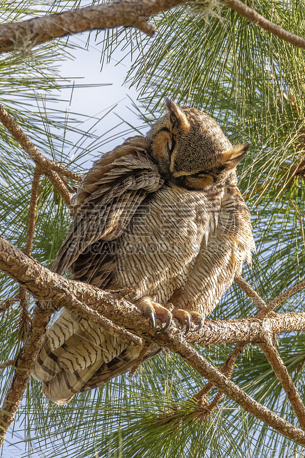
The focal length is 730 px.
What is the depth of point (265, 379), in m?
1.264
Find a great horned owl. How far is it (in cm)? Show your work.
Pixel: (149, 243)
Edges: (57, 403), (215, 121)
Apparent size = √((215 − 57)² + (403 − 121)²) = 323 px
True size ≈ 48.0 cm
Depth = focal length × true size / apparent size = 730 × 48.0 / 323 = 108.5 cm
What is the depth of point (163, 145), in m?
1.139
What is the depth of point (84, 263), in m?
1.073
